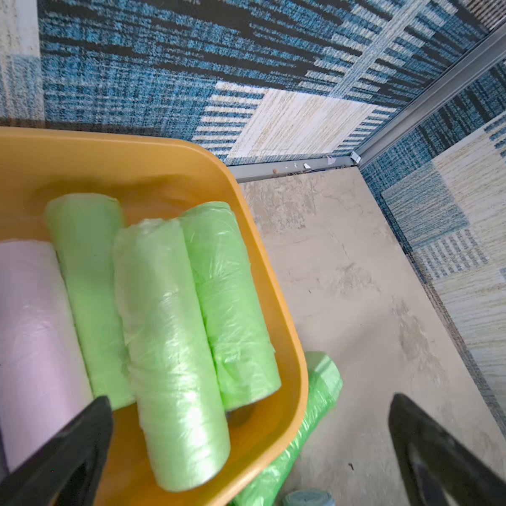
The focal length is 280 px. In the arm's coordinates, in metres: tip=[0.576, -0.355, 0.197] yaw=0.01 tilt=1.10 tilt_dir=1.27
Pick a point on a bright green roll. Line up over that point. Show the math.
Bright green roll: at (183, 420)
Going straight down, the gripper lands at: (175, 414)
Offset right in the picture ≈ 0.005 m
Offset up in the picture ≈ -0.003 m
Picture right, in the arm's axes = (cos(yaw), sin(yaw)) = (cos(0.01), sin(0.01)) = (1.000, 0.010)
Picture up, in the arm's axes = (-sin(yaw), cos(yaw)) = (-0.010, 1.000)
Move = offset right × picture right + offset up × picture up = 0.005 × (1.000, 0.010) + (-0.003) × (-0.010, 1.000) = (0.005, -0.003) m
New position = tip + move = (0.576, -0.355) + (0.005, -0.003) = (0.581, -0.358) m
Length of the move = √(0.005² + (-0.003)²) = 0.006 m
Lined up to begin with (within 0.02 m)? 0.006 < 0.02, so yes
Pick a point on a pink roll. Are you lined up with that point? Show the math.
Pink roll: at (9, 290)
Going straight down, the gripper lands at: (175, 414)
Offset right in the picture ≈ -0.095 m
Offset up in the picture ≈ 0.054 m
Picture right, in the arm's axes = (cos(yaw), sin(yaw)) = (cos(0.01), sin(0.01)) = (1.000, 0.010)
Picture up, in the arm's axes = (-sin(yaw), cos(yaw)) = (-0.010, 1.000)
Move = offset right × picture right + offset up × picture up = -0.095 × (1.000, 0.010) + 0.054 × (-0.010, 1.000) = (-0.096, 0.053) m
New position = tip + move = (0.576, -0.355) + (-0.096, 0.053) = (0.480, -0.302) m
Length of the move = √((-0.096)² + 0.053²) = 0.110 m
Lined up (within 0.02 m)? 0.110 ≥ 0.02, so no
